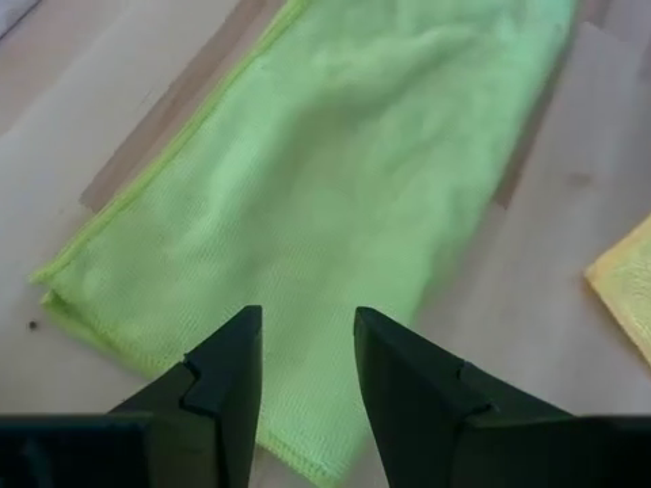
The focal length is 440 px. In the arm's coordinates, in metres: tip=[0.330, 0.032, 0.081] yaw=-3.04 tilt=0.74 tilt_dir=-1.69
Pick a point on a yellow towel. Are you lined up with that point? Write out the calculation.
Yellow towel: at (643, 277)
Going straight down, the gripper lands at: (259, 361)
Gap right in the image ≈ 0.194 m
Gap up in the image ≈ 0.043 m
Image right, in the arm's axes = (cos(yaw), sin(yaw)) = (cos(-3.04), sin(-3.04)) = (-0.995, -0.101)
Image up, in the arm's axes = (-sin(yaw), cos(yaw)) = (0.101, -0.995)
Move = gap right × image right + gap up × image up = 0.194 × (-0.995, -0.101) + 0.043 × (0.101, -0.995) = (-0.189, -0.062) m
New position = tip + move = (0.330, 0.032) + (-0.189, -0.062) = (0.141, -0.030) m
Length of the move = √((-0.189)² + (-0.062)²) = 0.199 m
Lined up (within 0.02 m)? 0.199 ≥ 0.02, so no
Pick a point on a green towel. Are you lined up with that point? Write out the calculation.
Green towel: at (300, 212)
Going straight down, the gripper lands at: (259, 361)
Gap right in the image ≈ 0.018 m
Gap up in the image ≈ 0.067 m
Image right, in the arm's axes = (cos(yaw), sin(yaw)) = (cos(-3.04), sin(-3.04)) = (-0.995, -0.101)
Image up, in the arm's axes = (-sin(yaw), cos(yaw)) = (0.101, -0.995)
Move = gap right × image right + gap up × image up = 0.018 × (-0.995, -0.101) + 0.067 × (0.101, -0.995) = (-0.011, -0.068) m
New position = tip + move = (0.330, 0.032) + (-0.011, -0.068) = (0.319, -0.036) m
Length of the move = √((-0.011)² + (-0.068)²) = 0.069 m
Lined up (within 0.02 m)? 0.069 ≥ 0.02, so no
